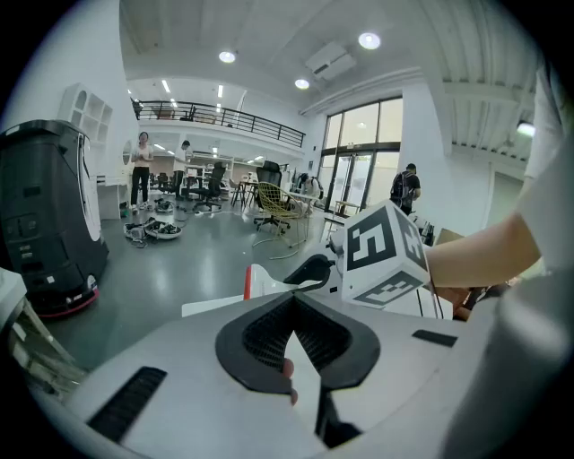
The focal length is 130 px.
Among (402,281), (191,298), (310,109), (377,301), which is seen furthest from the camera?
(310,109)

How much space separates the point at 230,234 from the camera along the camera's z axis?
69.27 inches

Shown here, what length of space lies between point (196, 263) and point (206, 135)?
5.069 meters

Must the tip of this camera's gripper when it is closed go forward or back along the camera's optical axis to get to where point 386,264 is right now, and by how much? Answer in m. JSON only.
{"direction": "back", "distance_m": 0.023}

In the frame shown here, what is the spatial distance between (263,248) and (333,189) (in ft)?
14.473

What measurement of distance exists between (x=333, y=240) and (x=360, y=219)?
0.142ft

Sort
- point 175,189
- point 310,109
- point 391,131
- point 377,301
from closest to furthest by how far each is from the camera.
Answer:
point 377,301 → point 391,131 → point 175,189 → point 310,109

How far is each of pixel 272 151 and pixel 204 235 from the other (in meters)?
5.078

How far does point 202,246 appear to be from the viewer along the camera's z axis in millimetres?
1302

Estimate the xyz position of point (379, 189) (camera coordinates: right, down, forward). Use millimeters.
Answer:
(2753, -1181, 3624)

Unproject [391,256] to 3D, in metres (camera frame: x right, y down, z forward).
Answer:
(0.075, 0.021, 0.085)

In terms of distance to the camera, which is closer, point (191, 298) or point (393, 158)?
point (191, 298)

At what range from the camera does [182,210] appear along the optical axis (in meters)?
2.330

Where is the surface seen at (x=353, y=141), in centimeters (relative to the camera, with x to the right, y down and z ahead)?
(226.9, -309.5, 406.5)

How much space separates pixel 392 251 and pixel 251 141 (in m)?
5.889

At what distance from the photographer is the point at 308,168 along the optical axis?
5701 mm

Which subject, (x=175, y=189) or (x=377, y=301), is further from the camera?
(x=175, y=189)

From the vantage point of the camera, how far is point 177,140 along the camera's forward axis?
3.633 meters

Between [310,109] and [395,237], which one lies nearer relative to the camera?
[395,237]

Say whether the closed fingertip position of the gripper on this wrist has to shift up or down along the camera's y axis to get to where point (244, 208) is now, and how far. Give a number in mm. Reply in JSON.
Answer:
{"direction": "up", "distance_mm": 573}

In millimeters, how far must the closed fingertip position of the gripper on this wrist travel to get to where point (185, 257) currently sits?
1369

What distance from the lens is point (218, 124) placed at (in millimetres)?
3948

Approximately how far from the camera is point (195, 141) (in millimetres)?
4170

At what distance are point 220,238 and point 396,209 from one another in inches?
70.35

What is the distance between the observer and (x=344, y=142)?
14.360ft

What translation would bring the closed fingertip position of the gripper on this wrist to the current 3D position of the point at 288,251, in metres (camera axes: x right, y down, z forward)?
(-0.026, 0.229, 1.500)

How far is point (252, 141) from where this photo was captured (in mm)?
4647
